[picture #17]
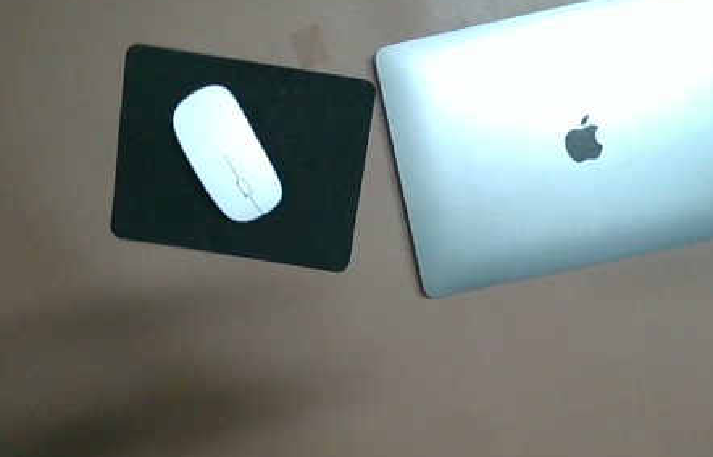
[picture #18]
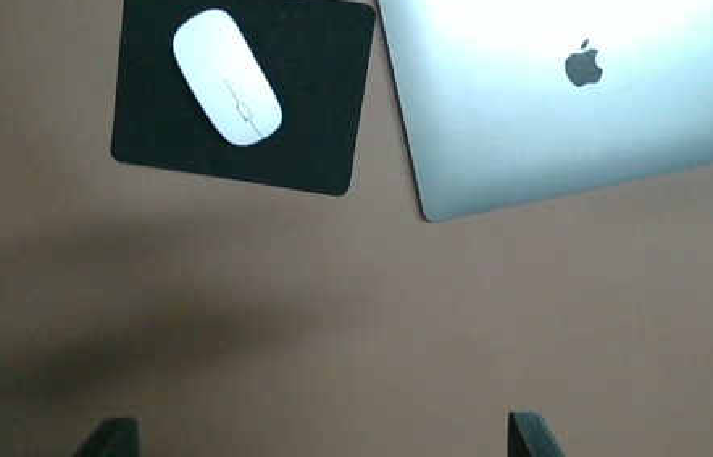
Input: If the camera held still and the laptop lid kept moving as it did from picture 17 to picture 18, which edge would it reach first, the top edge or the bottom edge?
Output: the top edge
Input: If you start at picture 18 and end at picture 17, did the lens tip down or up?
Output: up
